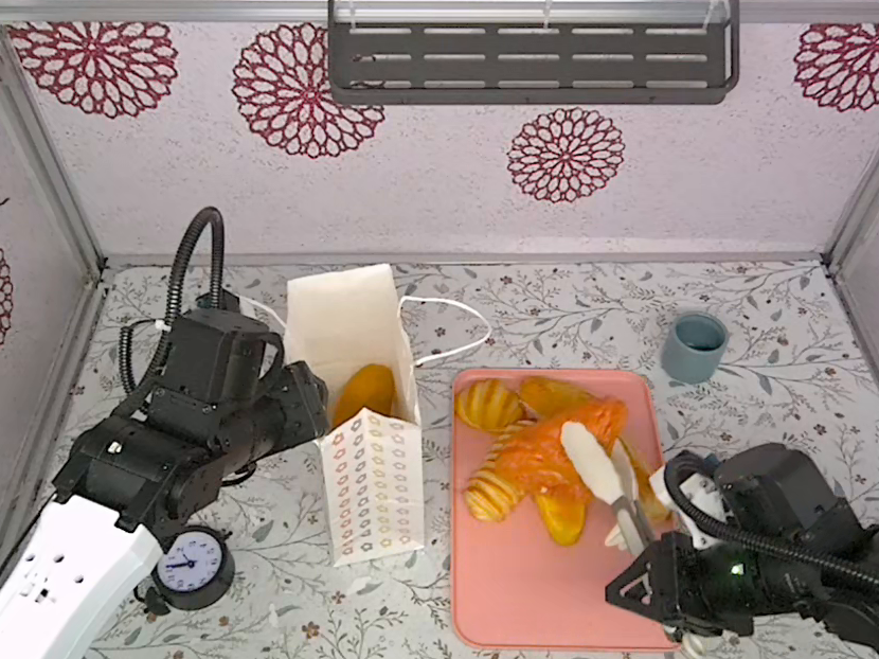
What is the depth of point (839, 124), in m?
1.11
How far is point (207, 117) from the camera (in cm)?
108.8
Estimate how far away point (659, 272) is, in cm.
123.3
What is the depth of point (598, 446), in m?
0.77
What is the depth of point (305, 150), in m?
1.14
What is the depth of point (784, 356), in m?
1.12
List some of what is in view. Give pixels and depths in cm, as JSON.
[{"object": "white paper gift bag", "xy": [372, 466], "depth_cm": 80.1}, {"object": "grey-blue cup", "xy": [694, 349], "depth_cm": 104.9}]
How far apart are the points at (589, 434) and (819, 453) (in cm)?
42.8
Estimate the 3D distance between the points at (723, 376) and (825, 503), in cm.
57.7
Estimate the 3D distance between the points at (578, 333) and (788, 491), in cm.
62.4
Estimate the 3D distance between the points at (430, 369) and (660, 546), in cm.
52.2
